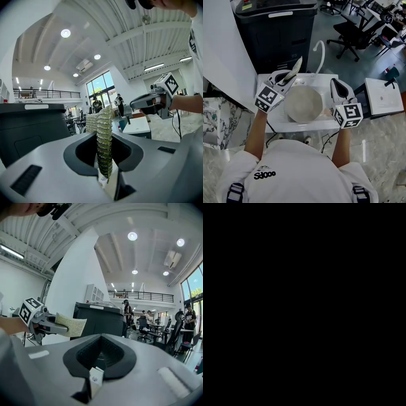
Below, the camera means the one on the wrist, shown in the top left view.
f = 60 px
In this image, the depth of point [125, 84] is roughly 451 cm.
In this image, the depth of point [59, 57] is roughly 336 cm.
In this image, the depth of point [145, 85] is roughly 381 cm.
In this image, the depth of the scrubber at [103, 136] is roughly 8 cm.
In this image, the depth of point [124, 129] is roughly 92 cm.
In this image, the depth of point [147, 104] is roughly 17 cm.
